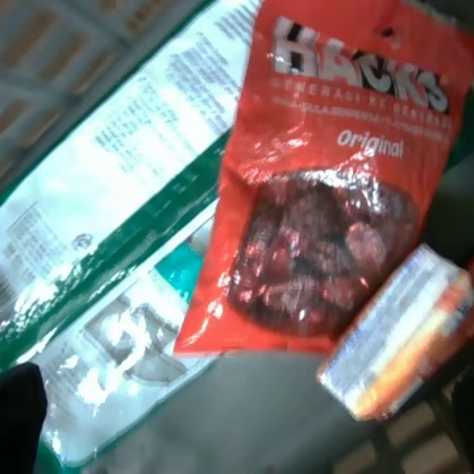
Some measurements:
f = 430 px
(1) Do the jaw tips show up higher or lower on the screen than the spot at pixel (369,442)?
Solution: In the picture, the jaw tips appear higher than the spot at pixel (369,442).
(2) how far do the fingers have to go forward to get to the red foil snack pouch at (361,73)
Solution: The red foil snack pouch at (361,73) lies ahead of the gripper tips, along the gripper axis, by 10.8 centimetres.
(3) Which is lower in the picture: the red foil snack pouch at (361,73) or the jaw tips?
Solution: The jaw tips are lower in the picture.
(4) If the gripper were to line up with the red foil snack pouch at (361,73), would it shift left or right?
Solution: With respect to the fingers, the red foil snack pouch at (361,73) is located on the right.
